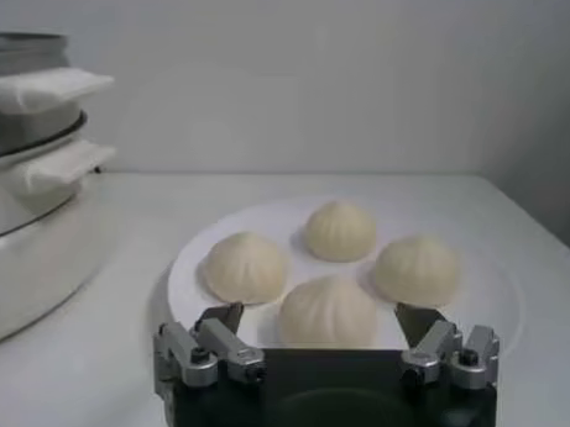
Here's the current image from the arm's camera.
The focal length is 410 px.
the plate at [495, 295] z-depth	0.363 meters
sensor-to-white side handles at [50, 88] distance	0.295 meters
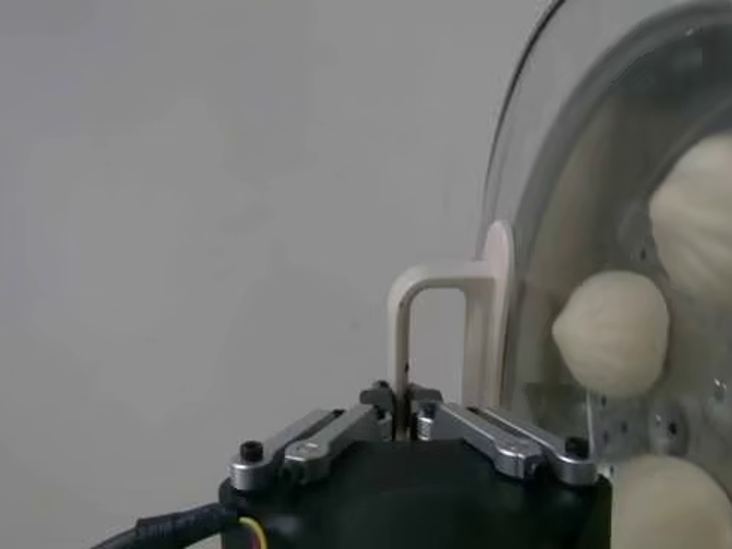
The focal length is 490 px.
the lid handle at [436, 322] z-depth	0.539 meters
sensor-to-pixel [20, 330] distance	0.546 meters
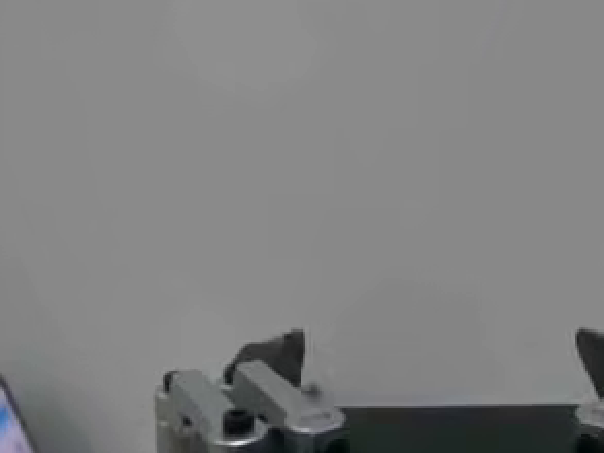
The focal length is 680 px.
pixel [89, 262] z-depth	0.816 meters
sensor-to-pixel [262, 50] distance	0.707 meters
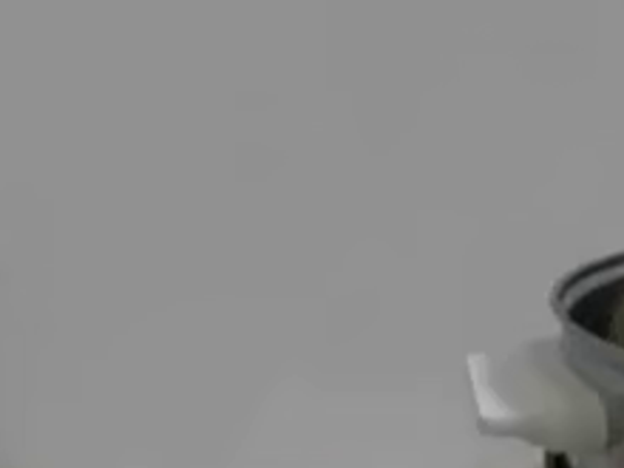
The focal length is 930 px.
pixel [80, 429] z-depth	0.699 meters
sensor-to-pixel [483, 304] distance	0.684 meters
